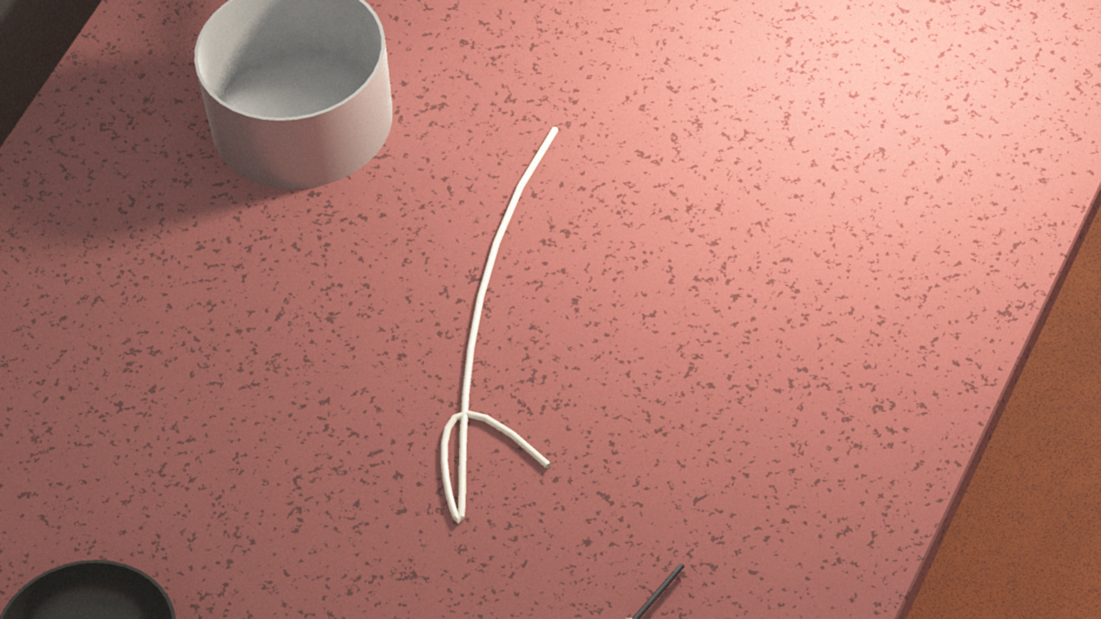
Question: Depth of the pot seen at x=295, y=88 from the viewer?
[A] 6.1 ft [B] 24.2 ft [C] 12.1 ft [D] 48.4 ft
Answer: C

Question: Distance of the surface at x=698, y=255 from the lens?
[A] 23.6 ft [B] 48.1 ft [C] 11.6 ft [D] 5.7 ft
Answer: C

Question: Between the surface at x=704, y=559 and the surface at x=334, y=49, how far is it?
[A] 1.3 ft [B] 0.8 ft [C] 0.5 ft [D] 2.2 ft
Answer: D

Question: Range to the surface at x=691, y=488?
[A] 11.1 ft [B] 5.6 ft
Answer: A

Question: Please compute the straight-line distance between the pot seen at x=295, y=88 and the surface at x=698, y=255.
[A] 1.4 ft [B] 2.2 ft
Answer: A

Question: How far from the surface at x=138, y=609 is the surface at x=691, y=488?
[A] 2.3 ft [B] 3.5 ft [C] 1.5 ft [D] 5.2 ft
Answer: C

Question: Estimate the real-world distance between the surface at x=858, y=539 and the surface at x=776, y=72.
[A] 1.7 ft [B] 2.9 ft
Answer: A

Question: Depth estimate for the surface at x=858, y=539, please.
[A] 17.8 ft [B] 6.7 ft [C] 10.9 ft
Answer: C

